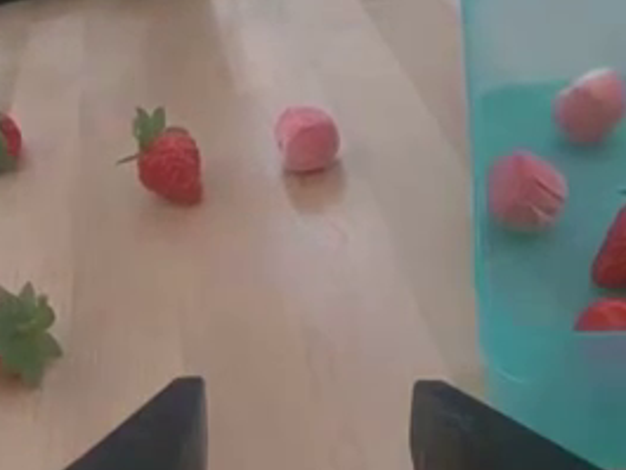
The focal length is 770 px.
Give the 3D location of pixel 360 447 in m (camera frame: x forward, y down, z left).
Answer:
(0.254, 0.071, -0.015)

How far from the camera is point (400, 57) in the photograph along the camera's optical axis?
0.462 meters

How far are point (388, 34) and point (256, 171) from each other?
153 mm

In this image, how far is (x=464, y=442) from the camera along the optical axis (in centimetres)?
8.5

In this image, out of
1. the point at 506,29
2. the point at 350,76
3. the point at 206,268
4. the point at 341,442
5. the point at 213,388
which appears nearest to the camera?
the point at 341,442

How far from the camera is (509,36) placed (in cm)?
40.8

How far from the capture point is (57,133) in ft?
1.484

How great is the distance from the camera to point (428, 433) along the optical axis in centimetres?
9.6

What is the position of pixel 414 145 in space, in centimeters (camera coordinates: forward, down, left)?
(39.0, -4.4, -4.9)

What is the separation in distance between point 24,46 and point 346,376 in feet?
1.353

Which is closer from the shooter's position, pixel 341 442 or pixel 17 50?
pixel 341 442

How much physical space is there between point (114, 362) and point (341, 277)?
9.9cm

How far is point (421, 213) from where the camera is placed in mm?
347

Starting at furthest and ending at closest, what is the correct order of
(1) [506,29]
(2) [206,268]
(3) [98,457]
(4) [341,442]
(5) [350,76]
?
(5) [350,76]
(1) [506,29]
(2) [206,268]
(4) [341,442]
(3) [98,457]

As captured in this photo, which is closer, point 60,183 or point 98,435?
point 98,435

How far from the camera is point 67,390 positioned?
289mm

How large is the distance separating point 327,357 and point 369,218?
84 millimetres

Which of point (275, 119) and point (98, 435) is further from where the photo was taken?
point (275, 119)

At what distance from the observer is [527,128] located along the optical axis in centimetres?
38.9

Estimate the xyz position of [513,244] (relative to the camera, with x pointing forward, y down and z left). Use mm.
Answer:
(323, 4, -81)

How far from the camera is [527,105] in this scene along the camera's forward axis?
0.404 m

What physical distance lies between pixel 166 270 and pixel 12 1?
0.418m

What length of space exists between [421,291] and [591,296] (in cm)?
6.2
